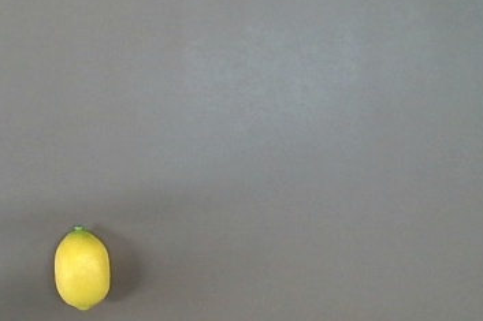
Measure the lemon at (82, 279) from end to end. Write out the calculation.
Actual size ≈ 9.0 cm
Endpoints: (82, 227), (82, 309)
Apparent size = 309 - 227 = 82 px
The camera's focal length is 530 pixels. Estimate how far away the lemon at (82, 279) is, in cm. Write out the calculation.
Distance from the camera = focal length · actual size / apparent size = 530 · 9.0 / 82 = 58.2 cm
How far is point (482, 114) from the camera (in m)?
0.587
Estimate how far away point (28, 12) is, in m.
0.603
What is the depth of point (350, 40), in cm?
58.7
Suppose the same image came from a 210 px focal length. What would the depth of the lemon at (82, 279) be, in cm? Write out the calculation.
Distance from the camera = focal length · actual size / apparent size = 210 · 9.0 / 82 = 23.0 cm
